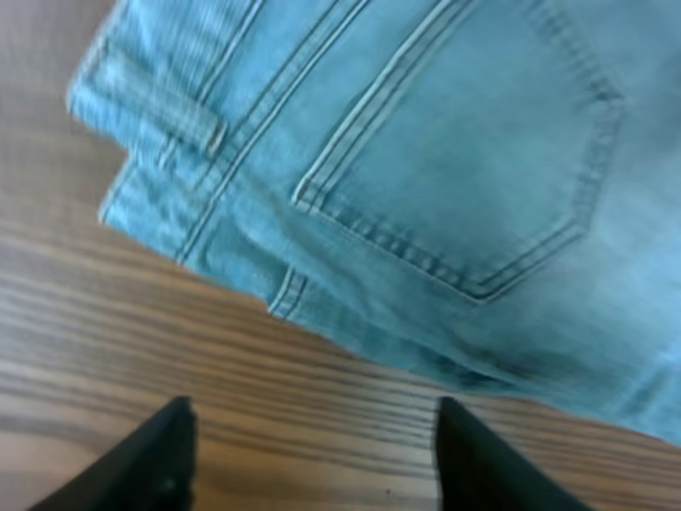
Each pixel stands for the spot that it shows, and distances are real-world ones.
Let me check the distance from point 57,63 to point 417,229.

16.8 centimeters

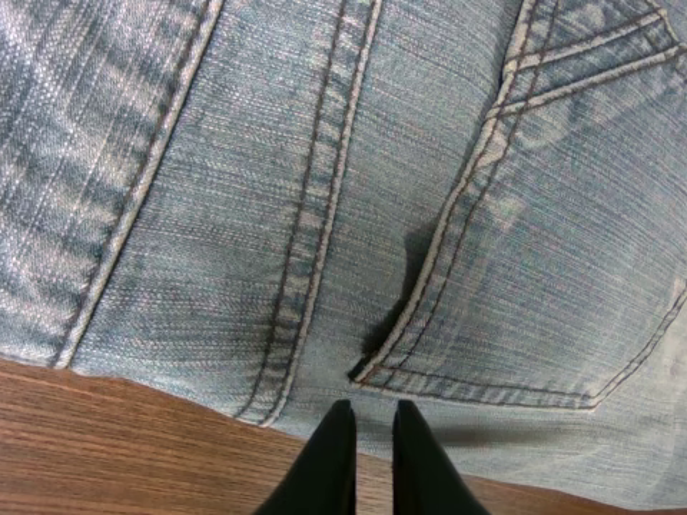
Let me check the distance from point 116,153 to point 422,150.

6.7 centimeters

